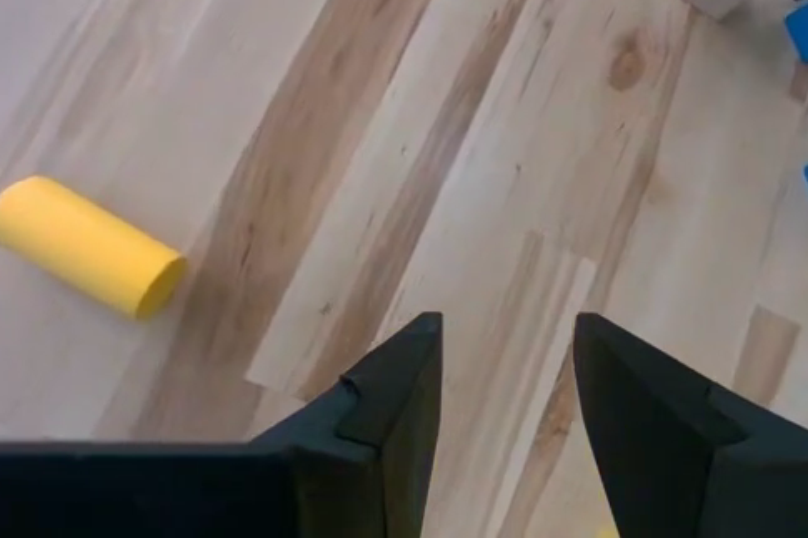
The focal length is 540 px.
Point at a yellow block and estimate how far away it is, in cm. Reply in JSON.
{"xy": [44, 222], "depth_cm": 19.6}
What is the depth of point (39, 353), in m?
0.21
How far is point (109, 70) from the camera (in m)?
0.23
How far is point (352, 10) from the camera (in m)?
0.26
